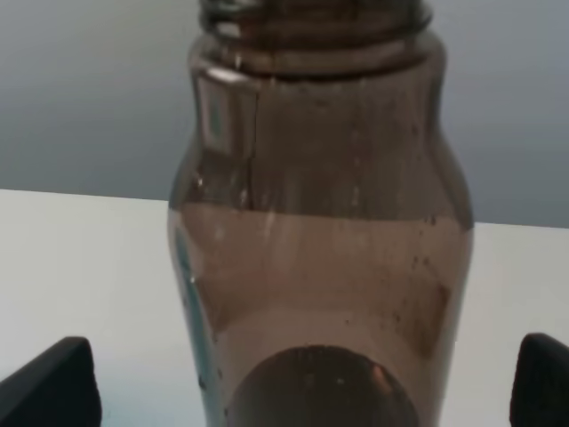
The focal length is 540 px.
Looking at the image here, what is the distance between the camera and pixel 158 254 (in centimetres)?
37.7

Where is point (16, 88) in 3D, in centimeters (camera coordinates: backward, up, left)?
(-51.7, 11.9, 25.5)

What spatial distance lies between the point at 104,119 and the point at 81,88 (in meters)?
0.035

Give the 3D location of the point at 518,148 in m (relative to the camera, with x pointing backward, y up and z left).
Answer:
(-0.455, 0.056, -0.193)

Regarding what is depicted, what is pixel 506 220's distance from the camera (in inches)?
19.31

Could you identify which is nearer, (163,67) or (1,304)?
(1,304)

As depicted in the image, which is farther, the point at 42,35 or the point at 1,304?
the point at 42,35

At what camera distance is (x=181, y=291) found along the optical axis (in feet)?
1.142

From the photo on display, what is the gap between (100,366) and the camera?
0.990 ft

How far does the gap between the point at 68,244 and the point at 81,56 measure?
0.194 m

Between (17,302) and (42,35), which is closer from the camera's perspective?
(17,302)

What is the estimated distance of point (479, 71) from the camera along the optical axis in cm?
43.0

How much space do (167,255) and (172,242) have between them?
0.042 feet

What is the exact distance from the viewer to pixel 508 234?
0.390 metres

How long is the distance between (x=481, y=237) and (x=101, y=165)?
37.7cm

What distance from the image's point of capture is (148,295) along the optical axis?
1.133 ft

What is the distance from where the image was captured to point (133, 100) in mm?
513

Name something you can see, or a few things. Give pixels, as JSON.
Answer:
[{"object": "bottle", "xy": [320, 231]}]
